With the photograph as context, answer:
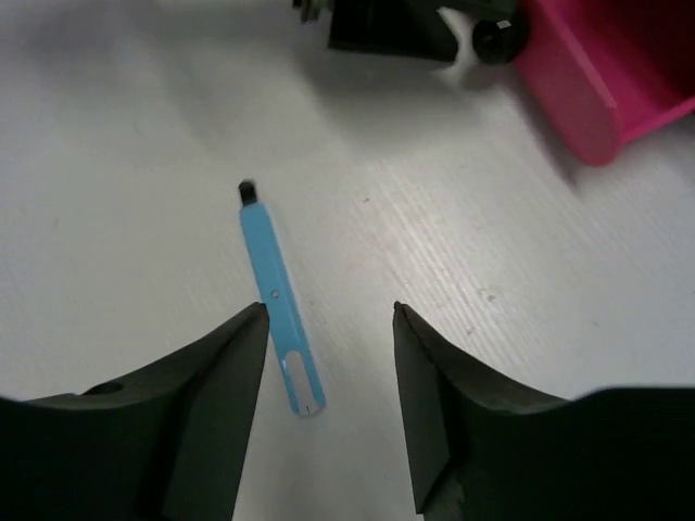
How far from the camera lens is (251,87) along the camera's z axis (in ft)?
0.896

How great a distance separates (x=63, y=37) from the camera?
29.2cm

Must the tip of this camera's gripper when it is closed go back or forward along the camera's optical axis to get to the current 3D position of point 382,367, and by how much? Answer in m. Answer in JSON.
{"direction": "forward", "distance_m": 0.089}

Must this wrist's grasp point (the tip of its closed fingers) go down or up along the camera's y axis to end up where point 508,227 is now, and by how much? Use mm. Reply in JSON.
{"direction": "up", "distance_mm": 39}

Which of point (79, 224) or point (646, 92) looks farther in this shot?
point (79, 224)

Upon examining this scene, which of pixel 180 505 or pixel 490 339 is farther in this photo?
pixel 490 339

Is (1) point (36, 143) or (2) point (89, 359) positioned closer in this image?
(2) point (89, 359)

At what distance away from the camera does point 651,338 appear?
228mm

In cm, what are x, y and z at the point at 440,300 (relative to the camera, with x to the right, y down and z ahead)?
(5.2, 1.9, 24.1)

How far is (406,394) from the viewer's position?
110 millimetres

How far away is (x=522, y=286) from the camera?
0.239 metres

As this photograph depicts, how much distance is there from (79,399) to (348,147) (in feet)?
0.726

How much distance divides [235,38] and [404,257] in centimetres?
18.5

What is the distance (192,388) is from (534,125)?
24.9 centimetres

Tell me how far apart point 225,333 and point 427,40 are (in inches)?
8.87

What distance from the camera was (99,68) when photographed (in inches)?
11.23

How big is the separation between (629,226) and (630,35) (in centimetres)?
11.4

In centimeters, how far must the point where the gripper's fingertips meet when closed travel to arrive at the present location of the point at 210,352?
5.8

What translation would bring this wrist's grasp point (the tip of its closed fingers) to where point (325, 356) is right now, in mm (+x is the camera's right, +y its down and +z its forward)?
(-6, 34, 92)

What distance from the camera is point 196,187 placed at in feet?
0.870

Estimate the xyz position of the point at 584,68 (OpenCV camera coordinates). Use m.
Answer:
(0.113, -0.095, 0.201)

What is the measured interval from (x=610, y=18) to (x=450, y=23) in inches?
3.69

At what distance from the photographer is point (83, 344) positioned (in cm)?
25.5

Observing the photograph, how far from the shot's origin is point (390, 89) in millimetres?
265

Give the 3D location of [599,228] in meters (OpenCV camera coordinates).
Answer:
(0.144, -0.022, 0.240)

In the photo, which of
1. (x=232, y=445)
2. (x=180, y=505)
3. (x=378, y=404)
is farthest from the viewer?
(x=378, y=404)

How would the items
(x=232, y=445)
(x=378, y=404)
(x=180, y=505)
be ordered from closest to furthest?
(x=180, y=505)
(x=232, y=445)
(x=378, y=404)
